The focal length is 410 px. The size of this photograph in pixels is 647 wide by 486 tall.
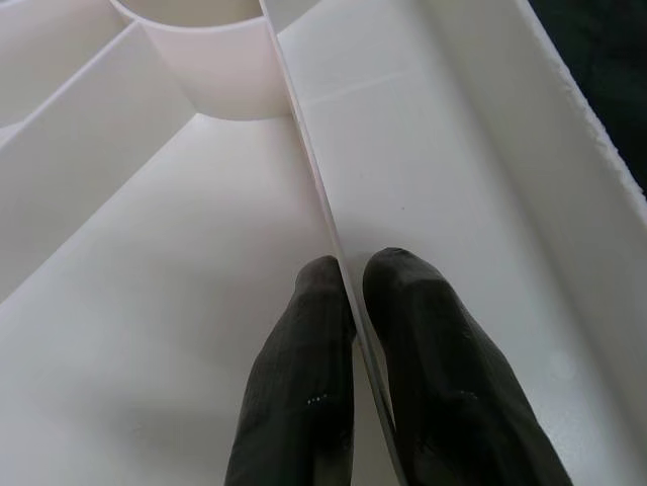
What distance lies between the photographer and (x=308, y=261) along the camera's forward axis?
4.37 inches

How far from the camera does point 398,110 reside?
4.95 inches

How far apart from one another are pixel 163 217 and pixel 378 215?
65 millimetres

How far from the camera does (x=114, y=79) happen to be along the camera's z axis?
0.113m

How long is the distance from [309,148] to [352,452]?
78 millimetres

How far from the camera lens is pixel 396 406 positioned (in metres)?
0.070

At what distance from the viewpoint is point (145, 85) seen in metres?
0.119

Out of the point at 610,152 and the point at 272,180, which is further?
the point at 272,180

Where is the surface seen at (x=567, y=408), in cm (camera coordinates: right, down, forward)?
(5.4, 3.7, 9.3)

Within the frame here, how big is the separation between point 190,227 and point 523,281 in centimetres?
9.3

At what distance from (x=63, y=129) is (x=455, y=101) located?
115mm

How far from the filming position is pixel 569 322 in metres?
0.099

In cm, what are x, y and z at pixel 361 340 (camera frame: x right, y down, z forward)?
(0.8, 2.3, 9.6)

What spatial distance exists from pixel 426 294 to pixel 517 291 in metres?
0.045

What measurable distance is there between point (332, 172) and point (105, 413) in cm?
8.8

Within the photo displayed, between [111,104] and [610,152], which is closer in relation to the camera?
[610,152]

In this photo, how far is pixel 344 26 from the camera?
0.139 meters

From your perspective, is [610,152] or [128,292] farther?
[128,292]

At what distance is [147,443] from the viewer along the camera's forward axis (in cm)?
9.8

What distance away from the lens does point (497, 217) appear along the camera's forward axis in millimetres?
110

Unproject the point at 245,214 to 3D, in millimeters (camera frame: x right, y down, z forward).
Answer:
(-25, -9, 121)
